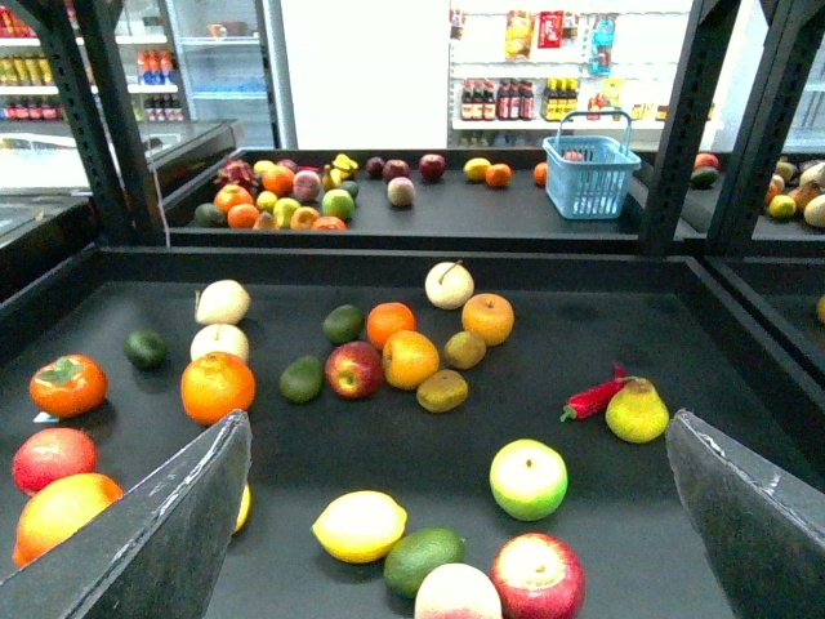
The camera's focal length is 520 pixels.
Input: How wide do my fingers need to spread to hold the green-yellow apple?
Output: The real width of the green-yellow apple is roughly 0.083 m.
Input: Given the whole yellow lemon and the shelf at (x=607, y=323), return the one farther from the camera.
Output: Between the whole yellow lemon and the shelf, the object deeper in the scene is the shelf.
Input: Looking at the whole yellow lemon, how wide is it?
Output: For the whole yellow lemon, the width is 0.079 m.
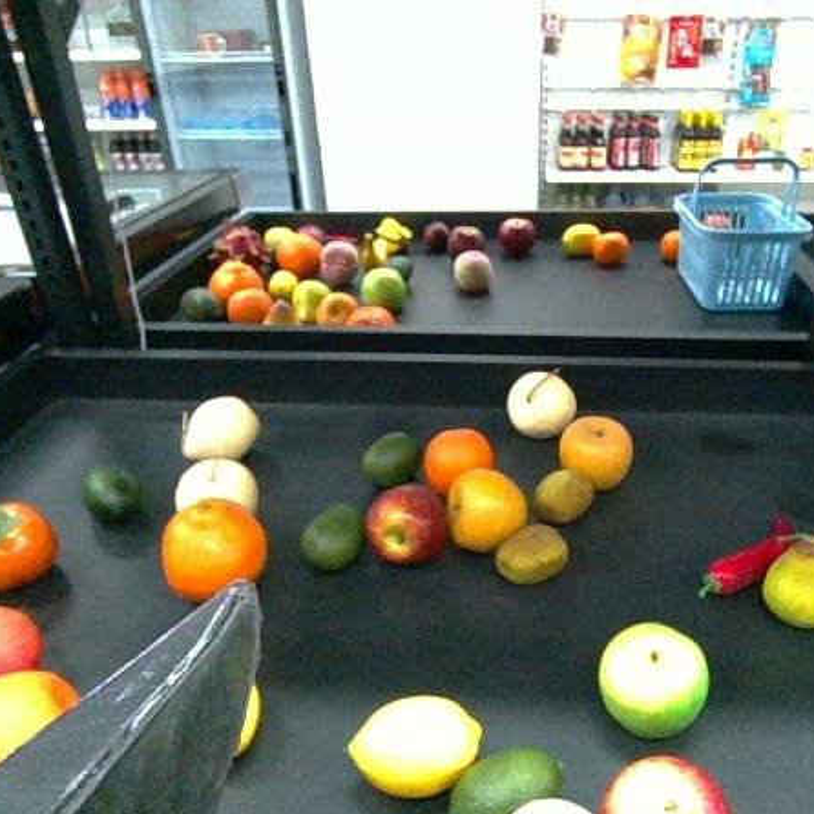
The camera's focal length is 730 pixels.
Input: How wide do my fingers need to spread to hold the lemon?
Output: The real width of the lemon is roughly 0.079 m.
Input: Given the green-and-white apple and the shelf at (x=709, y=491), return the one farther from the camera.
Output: Between the green-and-white apple and the shelf, the object deeper in the scene is the shelf.
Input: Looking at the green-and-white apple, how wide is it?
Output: For the green-and-white apple, the width is 0.084 m.
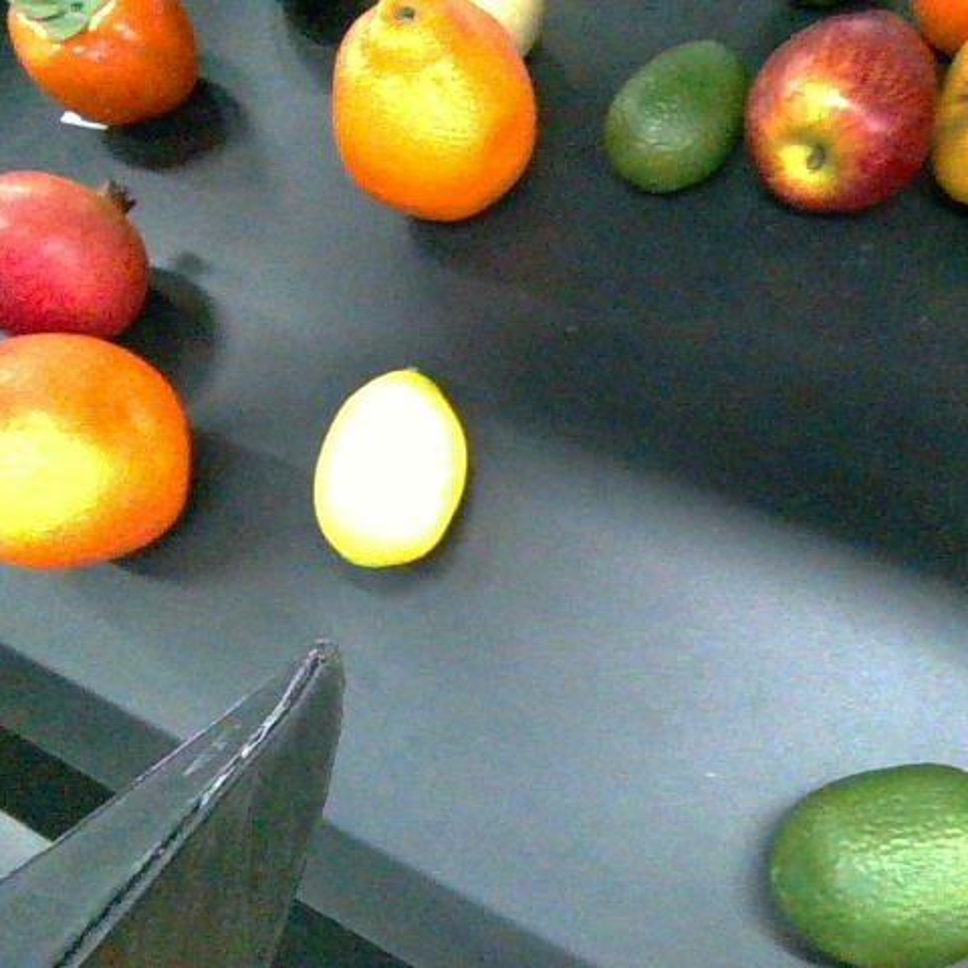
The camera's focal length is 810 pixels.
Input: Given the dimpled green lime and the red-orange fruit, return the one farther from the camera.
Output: Between the dimpled green lime and the red-orange fruit, the object deeper in the scene is the red-orange fruit.
